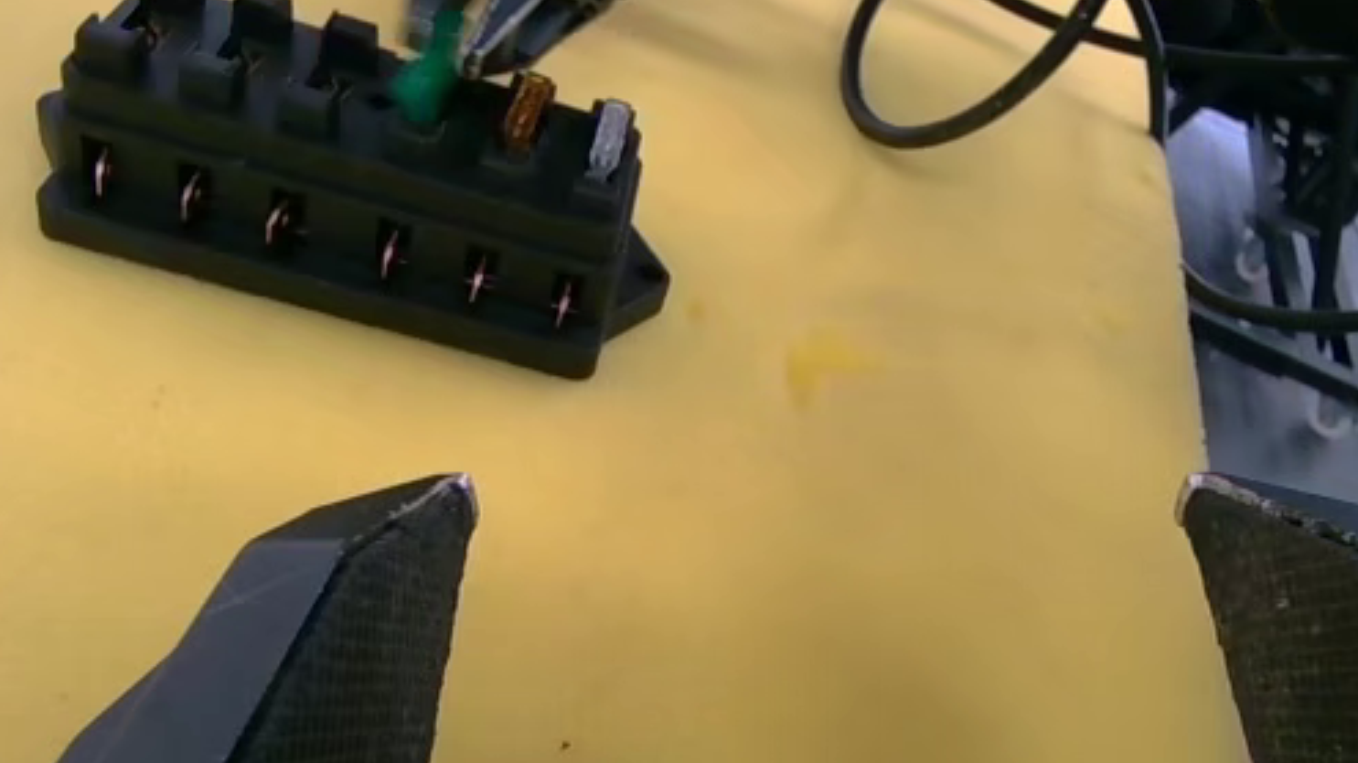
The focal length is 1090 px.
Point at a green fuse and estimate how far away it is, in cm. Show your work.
Pixel: (426, 83)
Edges: (409, 118), (454, 12)
Size in pixels = sqrt((454 - 409)^2 + (118 - 12)^2) = 115 px
True size: about 1.9 cm
Distance = focal length * true size / size in pixels = 1090 * 1.9 / 115 = 18.0 cm
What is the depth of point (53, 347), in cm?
16.7
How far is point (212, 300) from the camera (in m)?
0.18
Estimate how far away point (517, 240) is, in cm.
18.4
